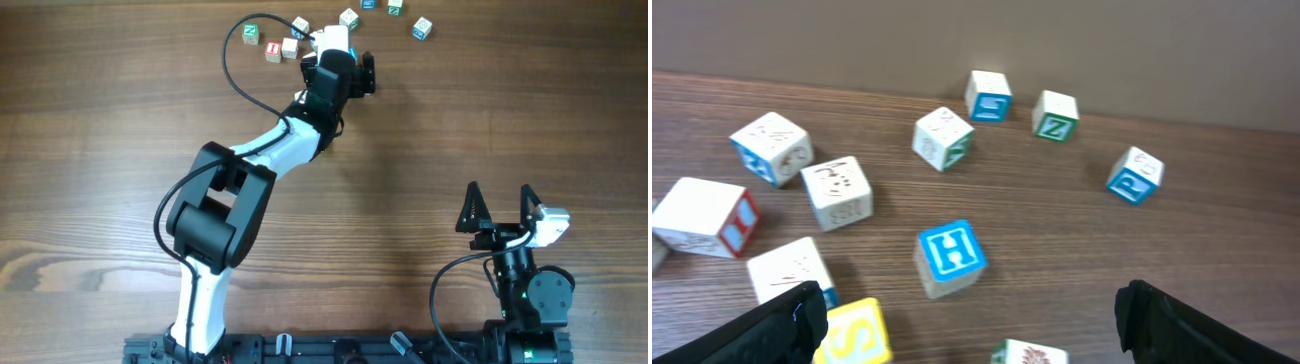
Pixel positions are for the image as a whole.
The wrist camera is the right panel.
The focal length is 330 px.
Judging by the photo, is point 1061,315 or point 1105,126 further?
point 1105,126

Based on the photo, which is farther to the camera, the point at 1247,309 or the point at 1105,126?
the point at 1105,126

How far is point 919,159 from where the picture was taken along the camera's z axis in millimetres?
250

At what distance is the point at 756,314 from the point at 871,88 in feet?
0.809

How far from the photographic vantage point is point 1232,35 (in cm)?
29.3

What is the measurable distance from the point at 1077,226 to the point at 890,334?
0.149 m

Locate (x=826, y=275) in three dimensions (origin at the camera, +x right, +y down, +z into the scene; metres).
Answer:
(-0.071, 0.045, 0.156)

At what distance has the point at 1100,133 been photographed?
324 mm

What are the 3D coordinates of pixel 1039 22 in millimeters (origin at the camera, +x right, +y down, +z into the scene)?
(50, -128, 260)

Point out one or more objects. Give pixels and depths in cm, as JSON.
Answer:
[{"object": "white cube", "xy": [789, 268], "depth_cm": 15.4}, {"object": "pale yellow cube", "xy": [855, 334], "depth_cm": 14.3}]

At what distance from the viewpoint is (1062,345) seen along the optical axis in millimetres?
191

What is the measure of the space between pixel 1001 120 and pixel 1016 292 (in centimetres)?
15.5

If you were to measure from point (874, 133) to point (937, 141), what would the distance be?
0.061 meters

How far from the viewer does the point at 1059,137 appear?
0.294 metres

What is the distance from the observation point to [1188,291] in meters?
0.235

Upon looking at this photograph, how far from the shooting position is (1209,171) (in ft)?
1.085

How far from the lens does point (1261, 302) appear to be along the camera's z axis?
244 mm

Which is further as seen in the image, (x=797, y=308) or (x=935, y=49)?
(x=935, y=49)
